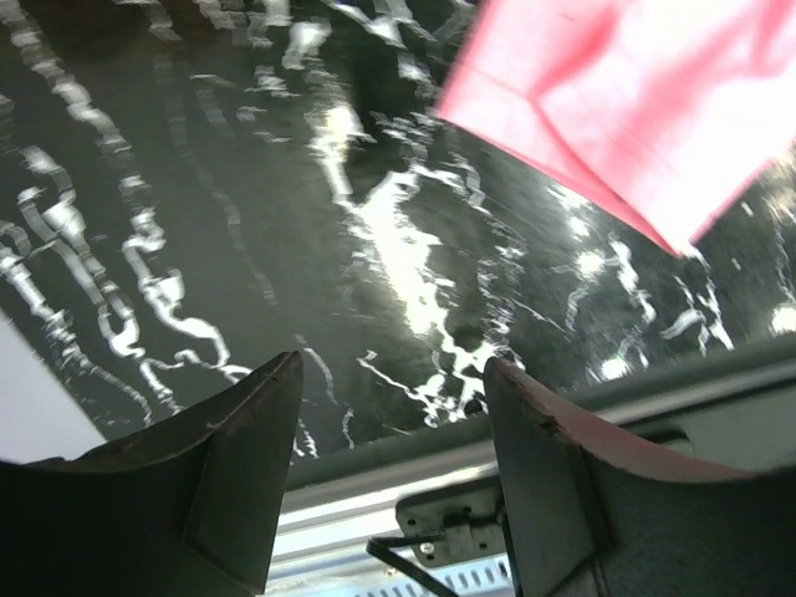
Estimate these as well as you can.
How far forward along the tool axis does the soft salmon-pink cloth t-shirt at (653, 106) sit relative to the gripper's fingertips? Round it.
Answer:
About 5 in, forward only.
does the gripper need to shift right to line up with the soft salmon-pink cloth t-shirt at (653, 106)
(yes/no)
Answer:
Yes.
